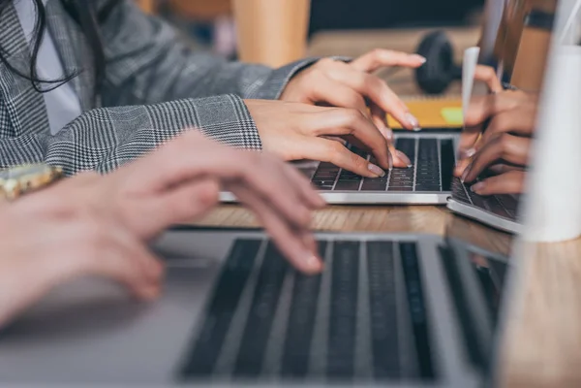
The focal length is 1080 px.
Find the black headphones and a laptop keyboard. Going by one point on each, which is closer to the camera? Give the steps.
Black headphones: pixel (437, 63), depth ≈ 118.5 cm
Laptop keyboard: pixel (316, 317), depth ≈ 54.4 cm
Compare the depths: 54.4 < 118.5
Answer: laptop keyboard
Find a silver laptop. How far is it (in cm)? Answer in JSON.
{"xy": [396, 179], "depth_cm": 77.6}
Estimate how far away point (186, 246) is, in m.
0.636
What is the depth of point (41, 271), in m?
0.530
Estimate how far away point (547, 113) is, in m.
0.619
